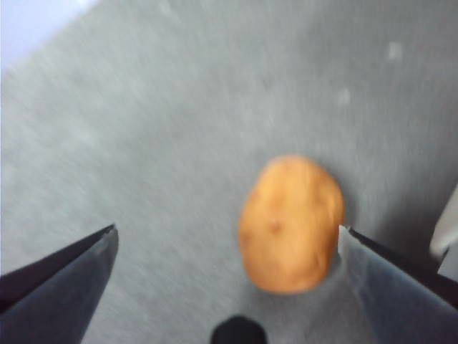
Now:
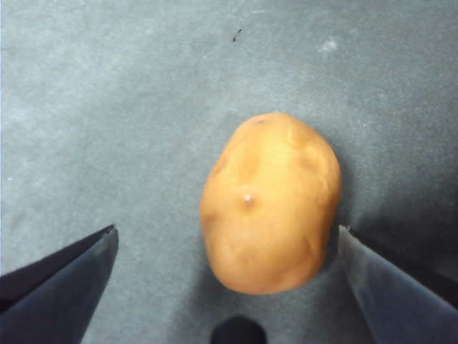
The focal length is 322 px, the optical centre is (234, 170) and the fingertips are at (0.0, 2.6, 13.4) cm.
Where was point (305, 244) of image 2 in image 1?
[314, 259]
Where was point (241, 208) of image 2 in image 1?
[270, 232]
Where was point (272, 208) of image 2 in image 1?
[292, 232]
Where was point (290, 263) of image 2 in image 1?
[304, 272]
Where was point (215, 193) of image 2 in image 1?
[251, 219]
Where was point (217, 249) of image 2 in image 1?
[251, 260]
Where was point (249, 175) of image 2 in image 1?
[276, 207]
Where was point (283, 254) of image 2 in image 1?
[299, 266]
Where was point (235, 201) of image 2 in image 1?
[266, 226]
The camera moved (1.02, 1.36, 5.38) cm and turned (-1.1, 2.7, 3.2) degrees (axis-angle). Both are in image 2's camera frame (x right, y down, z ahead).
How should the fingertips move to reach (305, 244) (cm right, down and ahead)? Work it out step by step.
Same point in image 1: (314, 259)
Lens distortion: small
With the camera's turn undone = (314, 259) rotated by (1.1, -2.7, -3.2) degrees = (302, 247)
Parallax in x = 302 - 305 = -3 px, too small to triangulate
Depth ≈ 12.4 cm
Right of the camera = (x - centre x) × depth / focal length = (305 - 234) × 12.4 / 322 = 2.7 cm
Down from the camera = (y - centre y) × depth / focal length = (244 - 170) × 12.4 / 322 = 2.8 cm
Offset = (right, down, depth) - fingertips = (2.7, 2.8, 12.4) - (0.0, 2.6, 13.4) = (2.7, 0.2, -1.0) cm
Between the fingers? maybe
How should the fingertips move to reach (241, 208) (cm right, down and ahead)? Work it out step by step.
Same point in image 1: (270, 232)
Lens distortion: small, but the point shifts too little to triangulate reliably
Depth ≈ 12.7 cm
Right of the camera = (x - centre x) × depth / focal length = (241 - 234) × 12.7 / 322 = 0.3 cm
Down from the camera = (y - centre y) × depth / focal length = (208 - 170) × 12.7 / 322 = 1.5 cm
Offset = (right, down, depth) - fingertips = (0.3, 1.5, 12.7) - (0.0, 2.6, 13.4) = (0.3, -1.1, -0.7) cm
Between the fingers? maybe
